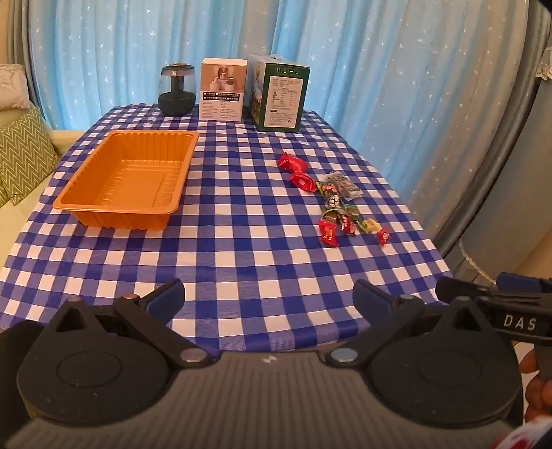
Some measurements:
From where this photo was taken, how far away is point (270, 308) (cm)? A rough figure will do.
31 cm
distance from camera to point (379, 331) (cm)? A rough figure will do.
7 cm
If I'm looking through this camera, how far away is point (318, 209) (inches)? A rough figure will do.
19 in
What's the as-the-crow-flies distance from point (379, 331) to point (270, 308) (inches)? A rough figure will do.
10 in
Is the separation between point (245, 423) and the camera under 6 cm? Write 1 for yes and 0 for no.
1
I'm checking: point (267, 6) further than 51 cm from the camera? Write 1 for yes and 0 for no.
1
